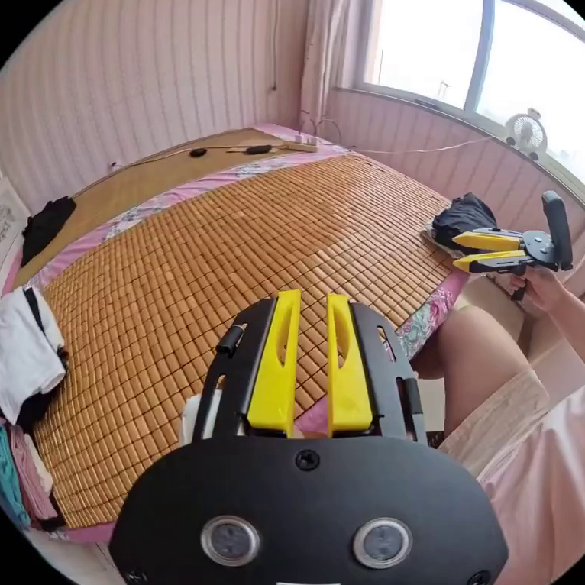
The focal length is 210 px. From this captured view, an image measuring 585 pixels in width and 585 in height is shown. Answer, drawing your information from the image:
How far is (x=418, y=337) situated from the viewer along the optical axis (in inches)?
10.95

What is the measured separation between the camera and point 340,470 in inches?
1.65

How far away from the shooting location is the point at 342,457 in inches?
1.76

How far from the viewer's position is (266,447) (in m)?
0.05

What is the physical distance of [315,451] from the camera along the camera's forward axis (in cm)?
4.7

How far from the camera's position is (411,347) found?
0.906ft

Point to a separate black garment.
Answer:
(46,223)

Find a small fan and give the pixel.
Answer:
(525,134)

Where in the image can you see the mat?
(252, 238)
